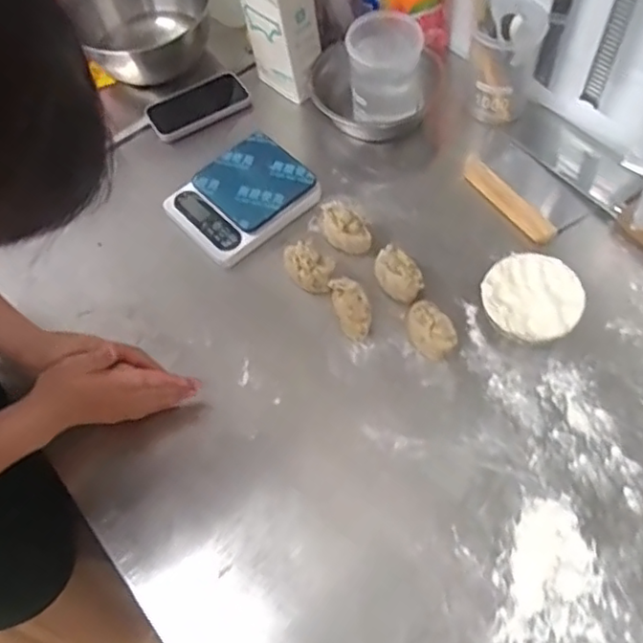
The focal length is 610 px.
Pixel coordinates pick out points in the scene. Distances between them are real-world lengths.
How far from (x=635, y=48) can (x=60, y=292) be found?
754 millimetres

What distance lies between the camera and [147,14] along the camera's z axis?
0.994 meters

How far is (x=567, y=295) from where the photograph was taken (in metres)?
0.667

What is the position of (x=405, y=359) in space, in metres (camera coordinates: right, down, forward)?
(0.098, 0.044, 0.707)

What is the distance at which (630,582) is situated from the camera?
565 millimetres

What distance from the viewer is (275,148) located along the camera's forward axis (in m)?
0.835

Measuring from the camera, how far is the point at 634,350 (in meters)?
0.678

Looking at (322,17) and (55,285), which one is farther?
(322,17)

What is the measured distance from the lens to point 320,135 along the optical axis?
36.81 inches

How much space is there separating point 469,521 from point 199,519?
0.279m

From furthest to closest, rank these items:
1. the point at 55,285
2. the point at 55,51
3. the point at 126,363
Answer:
the point at 55,285, the point at 126,363, the point at 55,51

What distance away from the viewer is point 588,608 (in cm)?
55.8

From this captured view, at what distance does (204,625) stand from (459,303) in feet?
1.464

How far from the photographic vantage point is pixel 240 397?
70.2cm

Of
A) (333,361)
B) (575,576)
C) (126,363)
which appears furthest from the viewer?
(333,361)

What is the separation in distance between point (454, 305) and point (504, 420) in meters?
0.155

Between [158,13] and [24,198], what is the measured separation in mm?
794

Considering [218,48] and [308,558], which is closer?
[308,558]

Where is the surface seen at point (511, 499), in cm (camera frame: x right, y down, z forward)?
(19.5, 18.3, 61.4)

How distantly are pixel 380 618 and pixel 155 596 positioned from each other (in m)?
0.221

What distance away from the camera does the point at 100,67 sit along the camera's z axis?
0.965 metres

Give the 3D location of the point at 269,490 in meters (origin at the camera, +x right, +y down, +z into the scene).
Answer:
(-0.054, 0.179, 0.647)

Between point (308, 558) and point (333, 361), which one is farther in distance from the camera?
point (333, 361)
